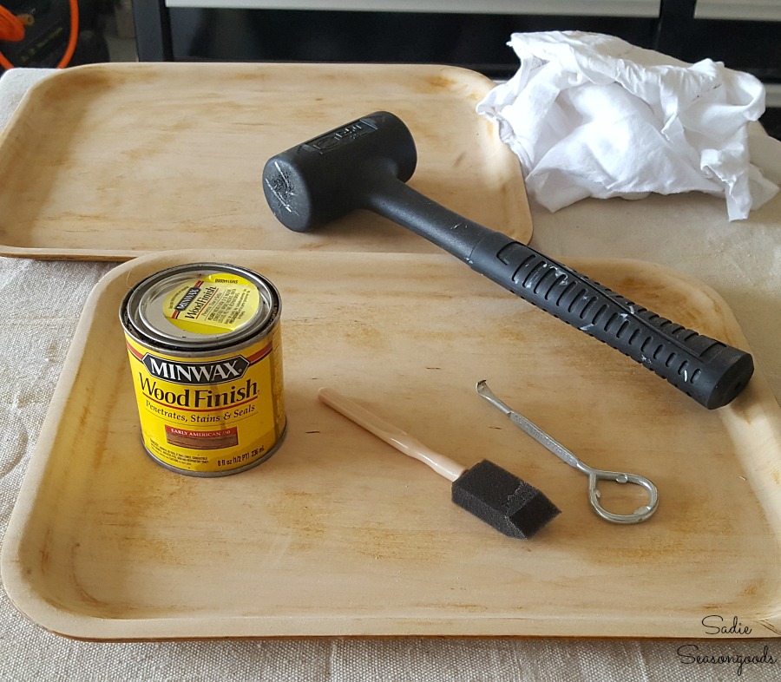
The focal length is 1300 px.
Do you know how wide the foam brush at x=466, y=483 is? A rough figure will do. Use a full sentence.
The foam brush at x=466, y=483 is roughly 22 mm across.
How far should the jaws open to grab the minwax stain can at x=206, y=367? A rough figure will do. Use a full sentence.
The width across the minwax stain can at x=206, y=367 works out to 68 mm.
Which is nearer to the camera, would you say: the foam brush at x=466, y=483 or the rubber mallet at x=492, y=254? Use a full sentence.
The foam brush at x=466, y=483 and the rubber mallet at x=492, y=254 differ in depth, and the closer of them is the foam brush.
